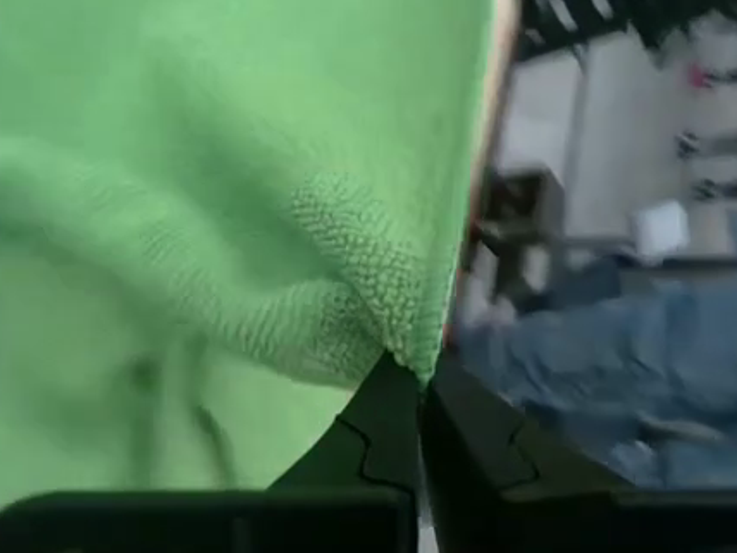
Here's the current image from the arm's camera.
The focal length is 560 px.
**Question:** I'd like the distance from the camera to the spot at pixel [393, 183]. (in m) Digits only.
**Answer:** 0.141

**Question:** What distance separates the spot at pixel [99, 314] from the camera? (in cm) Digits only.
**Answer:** 16.6

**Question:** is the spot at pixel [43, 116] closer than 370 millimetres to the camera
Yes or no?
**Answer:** Yes.

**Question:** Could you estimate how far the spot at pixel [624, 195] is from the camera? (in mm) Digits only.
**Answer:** 2973

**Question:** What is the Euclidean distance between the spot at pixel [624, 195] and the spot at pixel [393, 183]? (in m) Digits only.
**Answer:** 3.165

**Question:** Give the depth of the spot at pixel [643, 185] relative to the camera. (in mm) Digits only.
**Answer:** 3204

